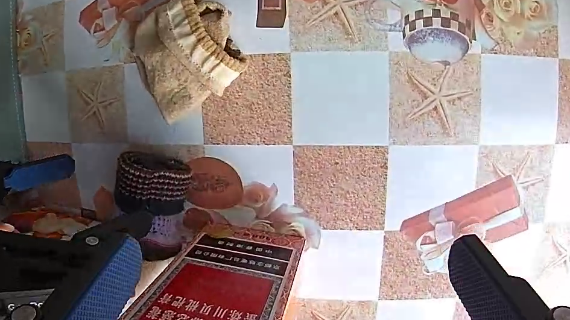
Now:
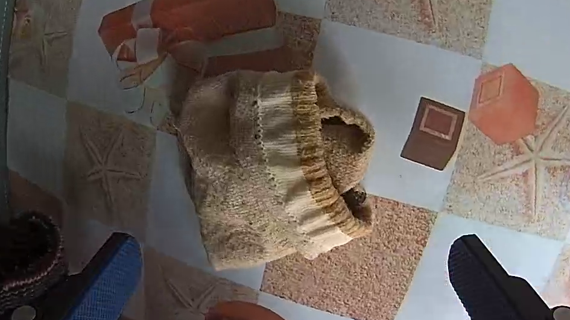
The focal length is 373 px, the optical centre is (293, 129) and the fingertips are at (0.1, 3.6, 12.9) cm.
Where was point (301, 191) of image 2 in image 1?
[196, 47]
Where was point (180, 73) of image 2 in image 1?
[131, 26]
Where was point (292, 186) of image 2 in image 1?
[191, 46]
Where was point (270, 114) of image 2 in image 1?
[174, 17]
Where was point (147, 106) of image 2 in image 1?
[116, 52]
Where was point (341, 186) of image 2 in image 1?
[218, 42]
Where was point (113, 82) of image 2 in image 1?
[93, 47]
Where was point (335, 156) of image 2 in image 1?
[210, 26]
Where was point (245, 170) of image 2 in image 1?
[169, 49]
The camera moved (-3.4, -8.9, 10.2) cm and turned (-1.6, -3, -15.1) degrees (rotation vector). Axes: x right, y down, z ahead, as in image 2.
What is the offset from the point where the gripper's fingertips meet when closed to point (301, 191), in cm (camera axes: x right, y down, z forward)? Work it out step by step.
Same point in image 1: (196, 47)
Lens distortion: small
Corrected for the turn = (196, 47) rotated by (1.6, 3, 15.1) degrees = (242, 17)
Disparity in y = 17 - 191 = -174 px
Pixels from centre = 17 - 129 = -112 px
Depth = (focal length * move down - pixels from centre * move ahead) / disparity = (373 * (-8.9) - (-112) * 10.2) / (-174) = (-3319.7 - (-1142.4)) / (-174) = -2177.3 / (-174) = 12.5 cm
Right of the camera = (x - centre x) * depth / focal length = (301 - 293) * 12.5 / 373 = 0.3 cm
Down from the camera = (y - centre y) * depth / focal length = (191 - 129) * 12.5 / 373 = 2.1 cm
Offset = (right, down, depth) - fingertips = (0.3, 2.1, 12.5) - (0.1, 3.6, 12.9) = (0.2, -1.5, -0.4) cm
Between the fingers? maybe
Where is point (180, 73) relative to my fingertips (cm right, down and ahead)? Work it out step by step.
Same point in image 1: (131, 26)
Lens distortion: too large to triangulate
Estimated depth ≈ 15.9 cm
Right of the camera ≈ -5.0 cm
Down from the camera ≈ -2.5 cm
Offset = (right, down, depth) - fingertips = (-5.0, -2.5, 15.9) - (0.1, 3.6, 12.9) = (-5.1, -6.1, 3.0) cm
Between the fingers? no
